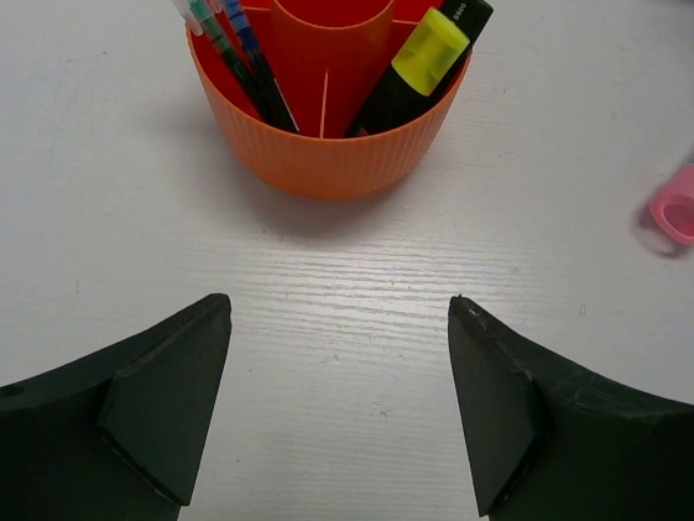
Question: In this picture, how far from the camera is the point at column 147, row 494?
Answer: In camera coordinates, the point at column 147, row 494 has a depth of 9.5 cm.

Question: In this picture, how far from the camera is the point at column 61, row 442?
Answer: In camera coordinates, the point at column 61, row 442 has a depth of 6.8 cm.

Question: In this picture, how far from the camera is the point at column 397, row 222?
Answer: In camera coordinates, the point at column 397, row 222 has a depth of 31.8 cm.

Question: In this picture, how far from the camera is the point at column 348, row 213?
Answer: In camera coordinates, the point at column 348, row 213 has a depth of 31.8 cm.

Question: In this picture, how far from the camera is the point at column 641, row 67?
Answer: In camera coordinates, the point at column 641, row 67 has a depth of 36.4 cm.

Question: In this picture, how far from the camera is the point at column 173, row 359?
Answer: In camera coordinates, the point at column 173, row 359 has a depth of 10.7 cm.

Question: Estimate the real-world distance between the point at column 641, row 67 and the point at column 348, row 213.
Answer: The point at column 641, row 67 and the point at column 348, row 213 sit about 25.9 cm from each other.

